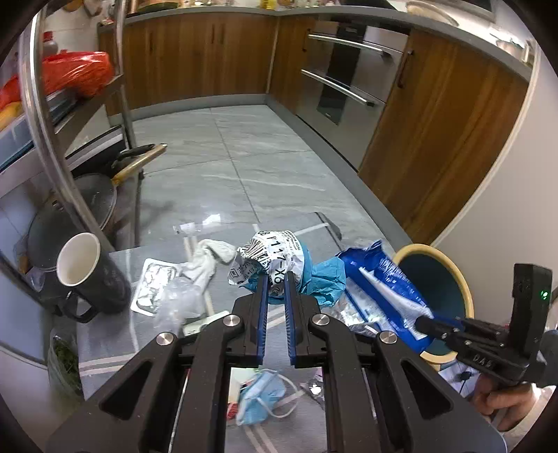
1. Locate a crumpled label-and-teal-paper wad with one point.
275,256
